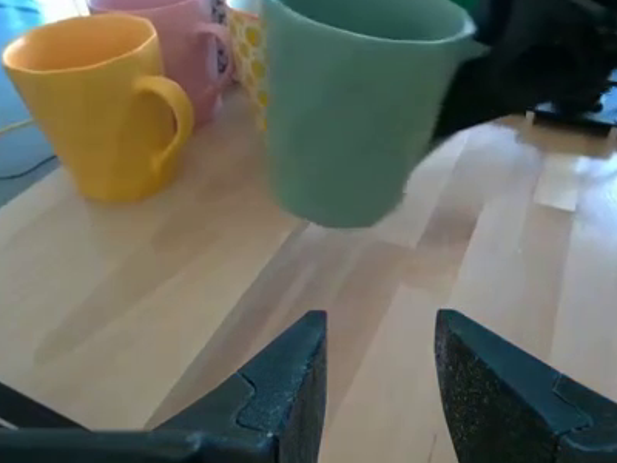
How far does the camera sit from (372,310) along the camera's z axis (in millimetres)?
452

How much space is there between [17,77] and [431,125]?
0.743 ft

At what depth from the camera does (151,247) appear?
31.3 cm

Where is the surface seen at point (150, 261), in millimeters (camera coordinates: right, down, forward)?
(-94, 18, 303)

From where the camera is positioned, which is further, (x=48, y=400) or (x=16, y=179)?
(x=16, y=179)

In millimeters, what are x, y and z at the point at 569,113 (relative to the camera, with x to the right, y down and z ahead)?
(351, -158, 653)

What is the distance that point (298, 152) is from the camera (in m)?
0.23

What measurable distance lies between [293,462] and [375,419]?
0.33 m

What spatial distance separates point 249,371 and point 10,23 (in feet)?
14.00

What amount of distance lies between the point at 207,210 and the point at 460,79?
18.2cm

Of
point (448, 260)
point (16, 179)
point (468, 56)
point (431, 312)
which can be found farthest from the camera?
point (16, 179)

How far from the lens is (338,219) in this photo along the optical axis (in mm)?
252

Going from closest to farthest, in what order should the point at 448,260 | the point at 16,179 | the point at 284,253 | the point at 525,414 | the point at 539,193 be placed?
the point at 525,414
the point at 284,253
the point at 448,260
the point at 539,193
the point at 16,179

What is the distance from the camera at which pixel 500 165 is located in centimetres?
60.4

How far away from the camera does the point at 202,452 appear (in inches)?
1.38

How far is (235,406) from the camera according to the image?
0.209ft

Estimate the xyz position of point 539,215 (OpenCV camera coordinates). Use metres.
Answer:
(0.251, -0.017, 0.532)

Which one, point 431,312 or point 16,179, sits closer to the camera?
point 431,312

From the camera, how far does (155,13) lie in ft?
1.13

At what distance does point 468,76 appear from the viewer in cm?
23.5

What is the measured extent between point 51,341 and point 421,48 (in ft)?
0.75

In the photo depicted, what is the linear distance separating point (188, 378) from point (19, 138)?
8.348 feet
